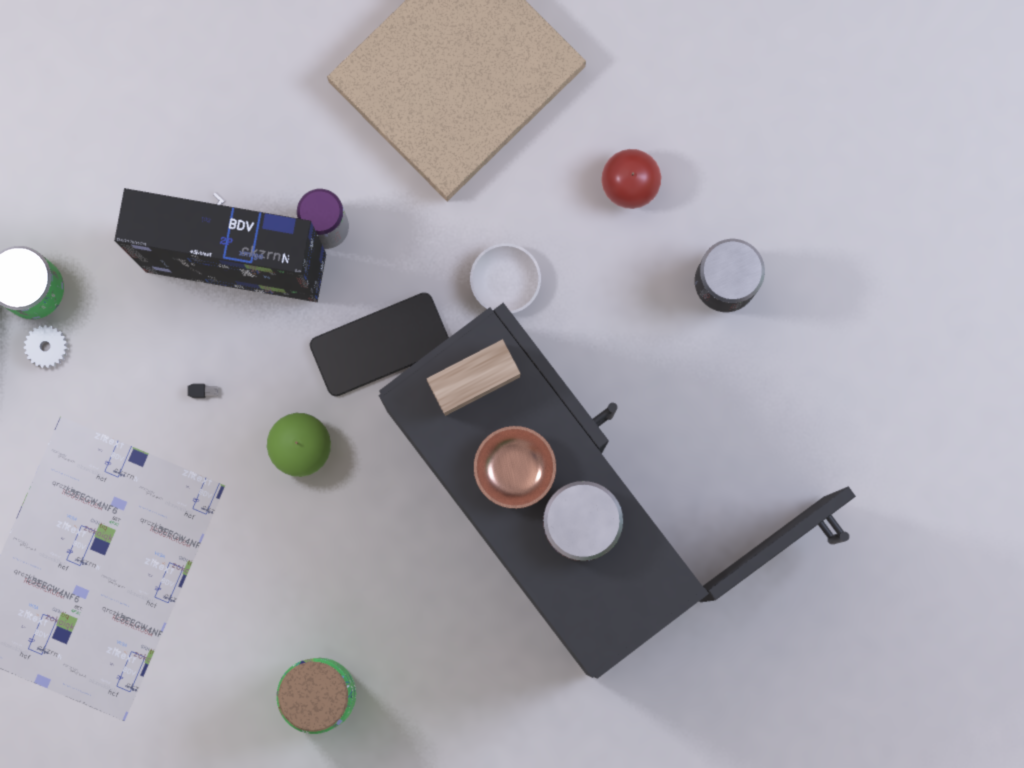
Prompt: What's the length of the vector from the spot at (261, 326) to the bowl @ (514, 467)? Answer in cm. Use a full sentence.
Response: A string stretched from the spot at (261, 326) to the bowl @ (514, 467) would measure 43 cm.

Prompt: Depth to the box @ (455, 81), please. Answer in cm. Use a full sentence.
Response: The distance between the lens and the box @ (455, 81) is 350 cm.

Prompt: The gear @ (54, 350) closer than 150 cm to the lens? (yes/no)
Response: No

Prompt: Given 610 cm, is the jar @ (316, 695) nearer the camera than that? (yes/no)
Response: Yes

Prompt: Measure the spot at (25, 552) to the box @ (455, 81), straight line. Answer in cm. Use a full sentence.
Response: The box @ (455, 81) lies at a distance from the spot at (25, 552) of about 74 cm.

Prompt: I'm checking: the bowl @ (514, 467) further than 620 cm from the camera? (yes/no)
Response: No

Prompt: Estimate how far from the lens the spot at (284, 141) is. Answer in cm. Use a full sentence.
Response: In camera coordinates, the spot at (284, 141) has a depth of 354 cm.

